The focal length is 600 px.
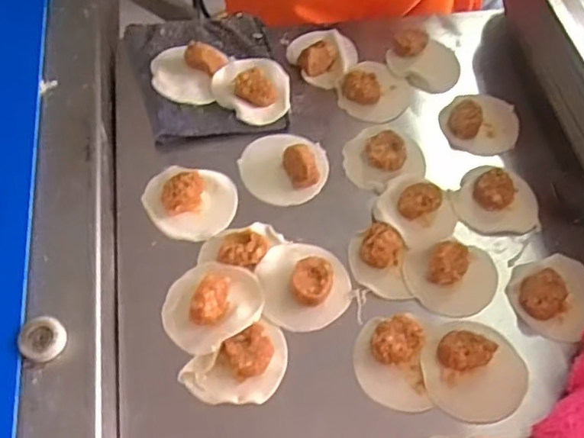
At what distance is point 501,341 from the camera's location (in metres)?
0.501

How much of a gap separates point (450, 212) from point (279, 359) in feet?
0.714

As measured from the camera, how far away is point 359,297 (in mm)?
519

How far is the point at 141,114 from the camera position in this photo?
622mm

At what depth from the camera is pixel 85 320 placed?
451 millimetres

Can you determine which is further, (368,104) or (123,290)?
(368,104)

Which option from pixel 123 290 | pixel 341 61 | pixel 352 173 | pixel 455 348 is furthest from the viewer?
pixel 341 61

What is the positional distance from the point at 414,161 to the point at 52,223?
344 millimetres

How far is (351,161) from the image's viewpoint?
0.600 metres

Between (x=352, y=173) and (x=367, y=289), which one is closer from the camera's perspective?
(x=367, y=289)

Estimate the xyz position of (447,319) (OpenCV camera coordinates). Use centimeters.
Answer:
(13.4, 8.6, 51.5)

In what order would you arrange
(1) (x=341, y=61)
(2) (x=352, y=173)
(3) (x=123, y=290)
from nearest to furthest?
(3) (x=123, y=290) < (2) (x=352, y=173) < (1) (x=341, y=61)

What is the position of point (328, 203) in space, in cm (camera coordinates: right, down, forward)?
(3.5, -1.5, 57.9)

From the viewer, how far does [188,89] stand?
613mm

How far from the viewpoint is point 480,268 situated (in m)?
0.547

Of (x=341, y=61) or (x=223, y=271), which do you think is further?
(x=341, y=61)

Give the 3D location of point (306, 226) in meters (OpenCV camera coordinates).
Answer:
(0.014, 0.007, 0.565)

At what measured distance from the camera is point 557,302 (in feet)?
1.658

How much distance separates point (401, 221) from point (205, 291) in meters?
0.192

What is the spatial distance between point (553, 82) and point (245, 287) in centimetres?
38.7

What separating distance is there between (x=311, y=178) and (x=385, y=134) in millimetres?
94

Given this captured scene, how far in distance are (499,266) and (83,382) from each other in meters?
0.366

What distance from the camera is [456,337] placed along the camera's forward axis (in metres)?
0.485
